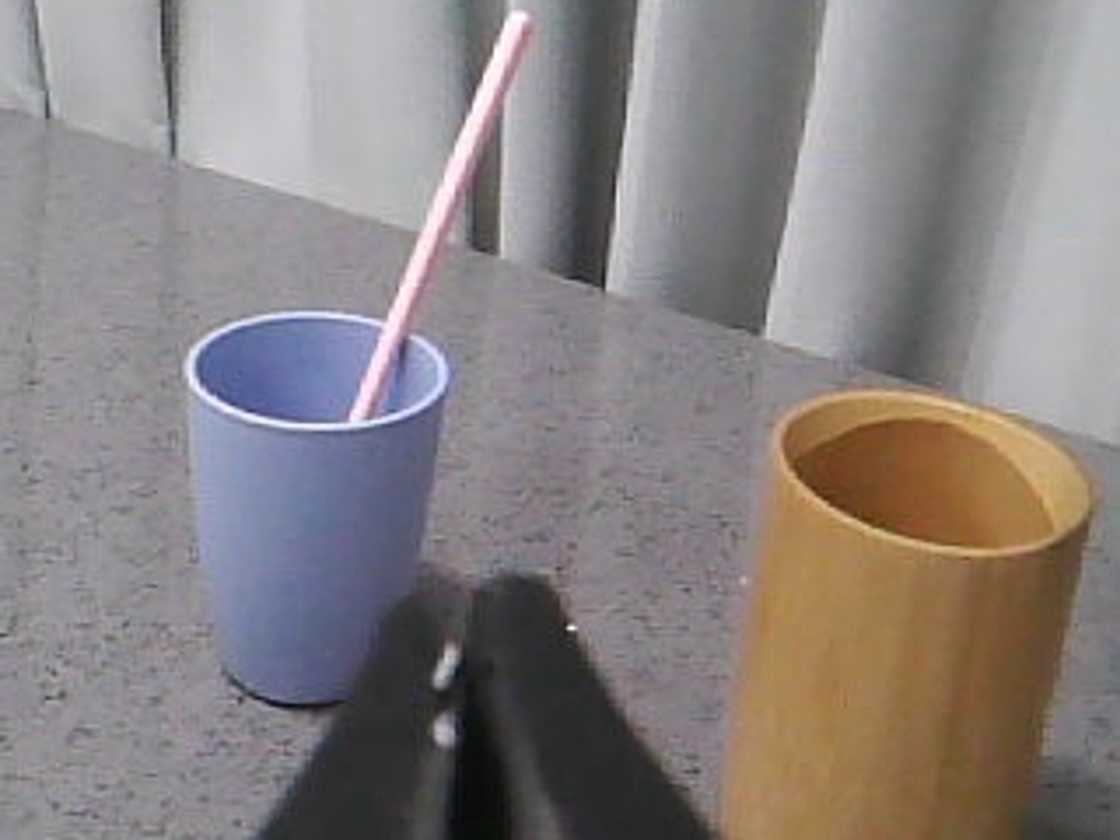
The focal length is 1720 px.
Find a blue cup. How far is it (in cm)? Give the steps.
Location: (313, 495)
Edges: (318, 313), (318, 701)
Apparent size = 701 - 313 = 388 px
Actual size ≈ 12.0 cm
Distance = focal length * actual size / apparent size = 1720 * 12.0 / 388 = 53.2 cm
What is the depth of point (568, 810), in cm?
8.4
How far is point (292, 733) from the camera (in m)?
0.519
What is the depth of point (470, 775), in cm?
9.1
